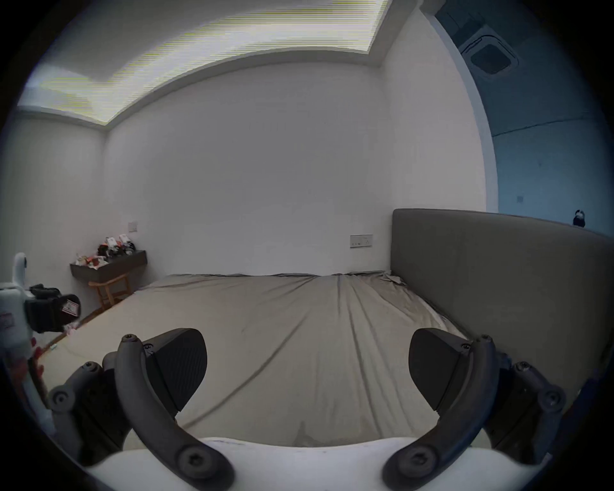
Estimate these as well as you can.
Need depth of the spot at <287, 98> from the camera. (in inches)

44.1 in

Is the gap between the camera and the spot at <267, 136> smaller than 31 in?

No

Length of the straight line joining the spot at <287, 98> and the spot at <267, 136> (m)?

0.371 m

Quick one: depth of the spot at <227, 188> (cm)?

126.0 cm

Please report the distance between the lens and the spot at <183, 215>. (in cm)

128.9 cm

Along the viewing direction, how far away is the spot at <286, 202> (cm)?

129.1 cm

